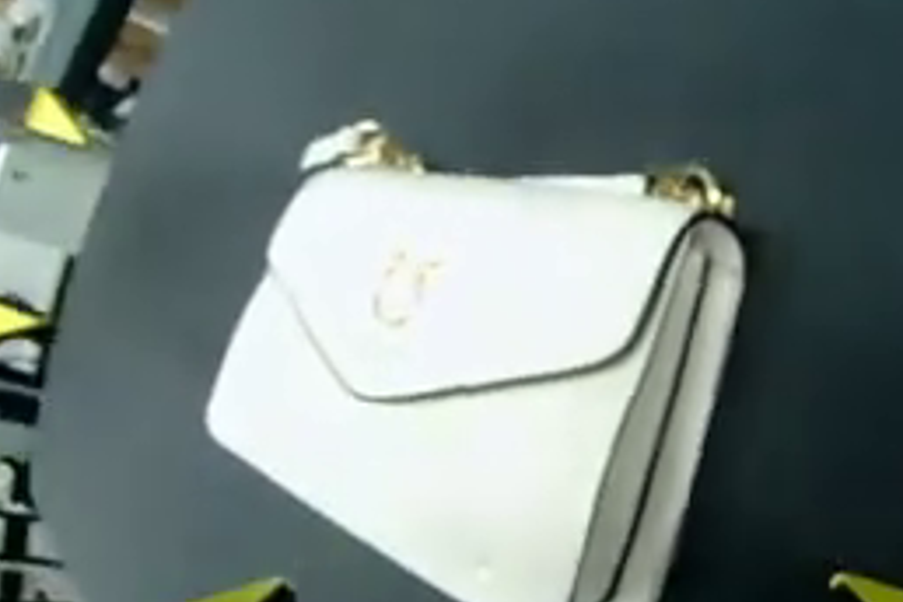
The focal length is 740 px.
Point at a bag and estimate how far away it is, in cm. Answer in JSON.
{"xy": [491, 400], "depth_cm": 21.9}
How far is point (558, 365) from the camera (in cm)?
20.8
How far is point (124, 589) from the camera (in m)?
0.432
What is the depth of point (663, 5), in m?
0.293
